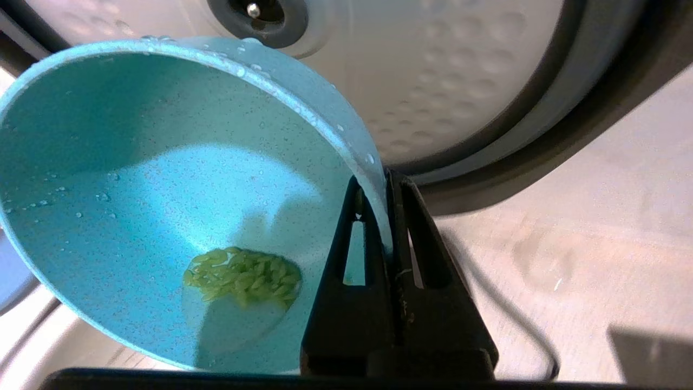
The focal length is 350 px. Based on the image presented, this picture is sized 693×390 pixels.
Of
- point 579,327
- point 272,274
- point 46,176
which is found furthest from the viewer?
point 579,327

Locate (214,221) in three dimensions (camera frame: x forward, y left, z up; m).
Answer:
(0.184, 0.070, -0.014)

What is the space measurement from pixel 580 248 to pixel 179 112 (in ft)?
1.565

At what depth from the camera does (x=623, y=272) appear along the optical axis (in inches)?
16.98

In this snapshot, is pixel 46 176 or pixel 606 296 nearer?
pixel 46 176

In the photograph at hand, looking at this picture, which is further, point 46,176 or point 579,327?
point 579,327

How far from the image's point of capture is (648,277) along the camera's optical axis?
42.8cm

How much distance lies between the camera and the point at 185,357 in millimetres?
160

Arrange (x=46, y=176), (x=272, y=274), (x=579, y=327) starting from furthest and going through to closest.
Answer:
(x=579, y=327) → (x=272, y=274) → (x=46, y=176)

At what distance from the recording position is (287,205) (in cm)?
17.5

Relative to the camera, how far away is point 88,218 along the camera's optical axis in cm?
15.1

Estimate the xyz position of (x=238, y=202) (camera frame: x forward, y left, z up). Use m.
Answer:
(0.179, 0.056, -0.004)

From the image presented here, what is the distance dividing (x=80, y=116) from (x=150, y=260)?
3.04 inches

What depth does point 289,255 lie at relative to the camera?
0.187 metres

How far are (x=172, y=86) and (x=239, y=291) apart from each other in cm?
10.3

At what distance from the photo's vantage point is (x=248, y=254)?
18.8 cm

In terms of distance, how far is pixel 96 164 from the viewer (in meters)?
0.146

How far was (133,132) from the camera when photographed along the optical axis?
145 mm

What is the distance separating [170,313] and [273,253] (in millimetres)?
57

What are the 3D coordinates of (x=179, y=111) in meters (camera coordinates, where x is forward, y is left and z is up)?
(0.144, 0.070, 0.035)

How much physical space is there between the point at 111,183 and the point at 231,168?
0.052 meters

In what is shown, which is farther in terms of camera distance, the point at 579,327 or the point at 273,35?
the point at 579,327

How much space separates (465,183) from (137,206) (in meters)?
0.171
